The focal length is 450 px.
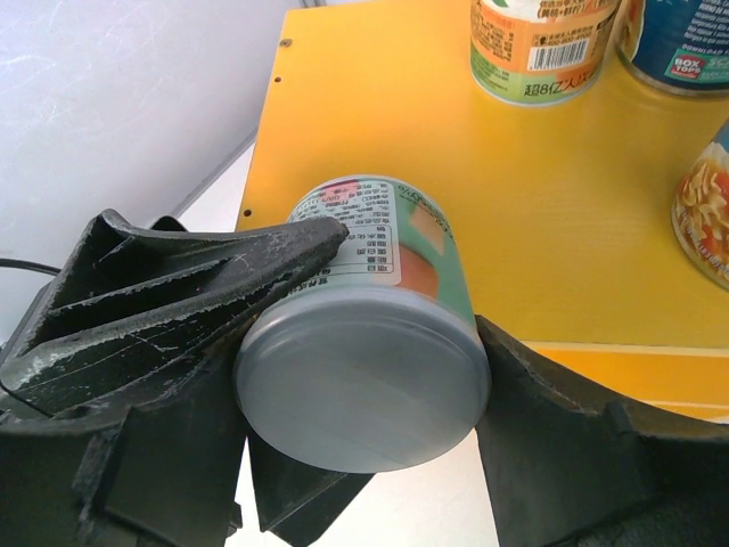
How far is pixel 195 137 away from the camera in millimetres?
721

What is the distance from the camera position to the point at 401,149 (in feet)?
0.840

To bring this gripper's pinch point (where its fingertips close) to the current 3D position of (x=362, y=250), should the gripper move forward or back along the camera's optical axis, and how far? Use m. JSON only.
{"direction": "back", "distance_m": 0.036}

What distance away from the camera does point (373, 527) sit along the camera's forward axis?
49.1 cm

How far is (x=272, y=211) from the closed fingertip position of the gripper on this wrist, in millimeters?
129

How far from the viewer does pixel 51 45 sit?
1.671ft

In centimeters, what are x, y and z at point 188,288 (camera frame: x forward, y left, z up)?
(12.3, 5.0, -0.4)

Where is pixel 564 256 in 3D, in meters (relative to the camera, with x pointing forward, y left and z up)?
(0.214, -0.095, 0.008)

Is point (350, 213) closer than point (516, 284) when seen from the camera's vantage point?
Yes

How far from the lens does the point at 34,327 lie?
0.112 meters

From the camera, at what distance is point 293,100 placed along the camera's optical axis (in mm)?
286

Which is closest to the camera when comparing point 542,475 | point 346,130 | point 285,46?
point 542,475

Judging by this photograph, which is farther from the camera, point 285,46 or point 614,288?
point 285,46

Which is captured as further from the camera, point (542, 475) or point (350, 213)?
point (350, 213)

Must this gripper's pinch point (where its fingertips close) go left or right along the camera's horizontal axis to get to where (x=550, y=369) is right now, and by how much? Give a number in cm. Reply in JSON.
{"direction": "right", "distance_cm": 4.2}

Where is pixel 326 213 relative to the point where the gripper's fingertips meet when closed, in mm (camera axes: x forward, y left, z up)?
(-16, 11, 35)

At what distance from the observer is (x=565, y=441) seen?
0.077m

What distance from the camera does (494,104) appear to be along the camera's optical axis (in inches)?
10.08

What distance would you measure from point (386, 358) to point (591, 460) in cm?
4.8

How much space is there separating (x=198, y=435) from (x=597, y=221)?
20.3 centimetres

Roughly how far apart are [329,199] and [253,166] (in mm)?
149

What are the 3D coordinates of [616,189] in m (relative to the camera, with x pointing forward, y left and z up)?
(0.222, -0.125, 0.042)

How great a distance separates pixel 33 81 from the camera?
0.516 meters

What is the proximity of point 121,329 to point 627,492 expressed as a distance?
102 millimetres

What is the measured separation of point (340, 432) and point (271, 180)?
183 millimetres

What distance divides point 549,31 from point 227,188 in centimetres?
60.0

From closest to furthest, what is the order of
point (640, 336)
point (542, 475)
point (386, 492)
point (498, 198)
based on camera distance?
point (542, 475) → point (640, 336) → point (498, 198) → point (386, 492)
